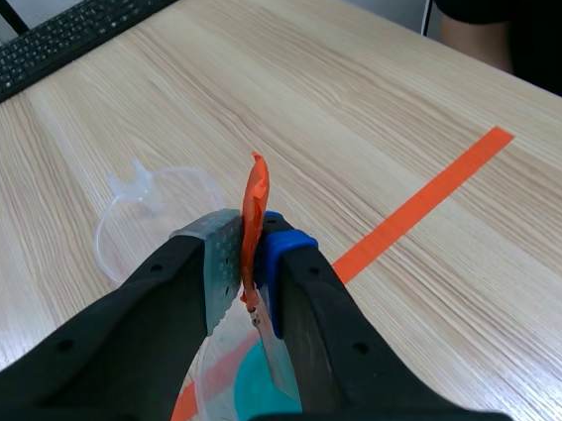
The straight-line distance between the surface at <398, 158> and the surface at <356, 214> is three inches.
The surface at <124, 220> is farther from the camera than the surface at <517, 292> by five inches.
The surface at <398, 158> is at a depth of fourteen inches.
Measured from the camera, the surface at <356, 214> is thirteen inches away.
